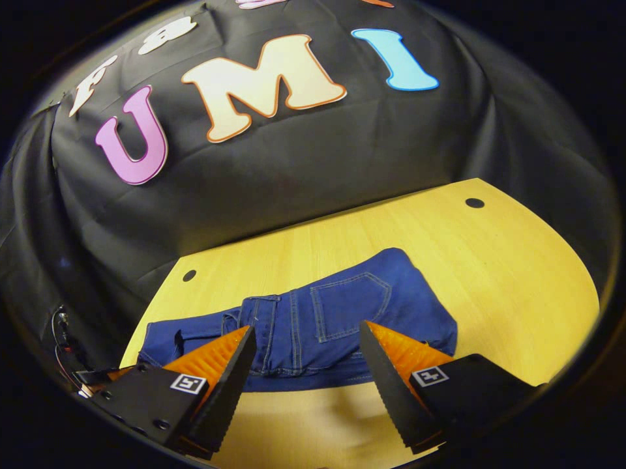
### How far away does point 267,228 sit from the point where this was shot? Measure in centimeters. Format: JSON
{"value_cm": 67.0}

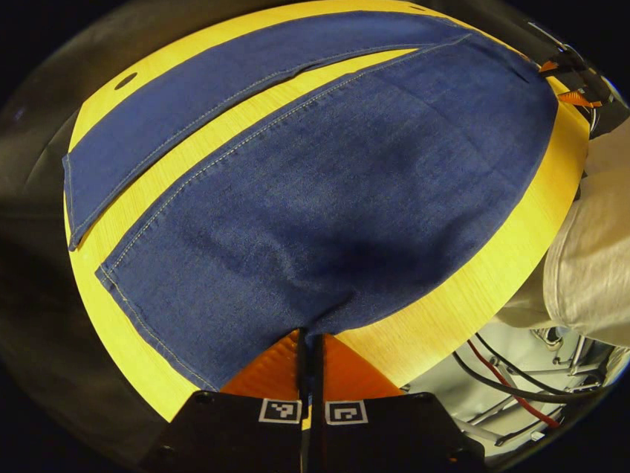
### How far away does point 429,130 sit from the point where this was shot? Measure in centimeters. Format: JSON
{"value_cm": 14.4}

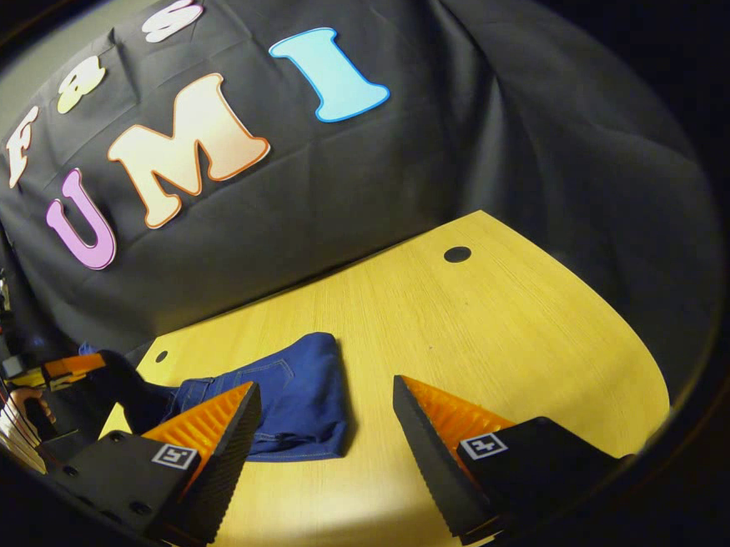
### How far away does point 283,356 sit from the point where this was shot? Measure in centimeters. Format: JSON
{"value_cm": 45.8}

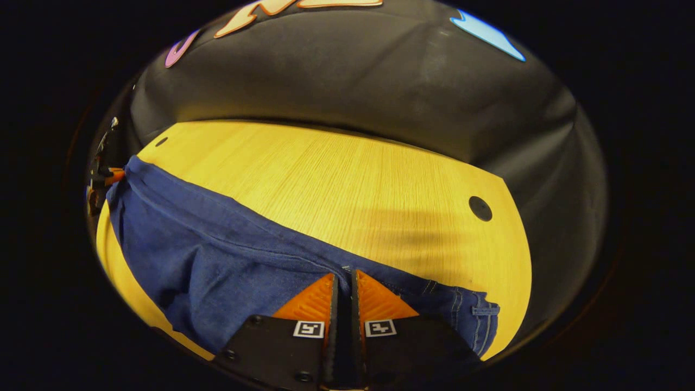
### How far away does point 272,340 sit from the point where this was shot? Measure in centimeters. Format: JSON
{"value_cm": 5.6}

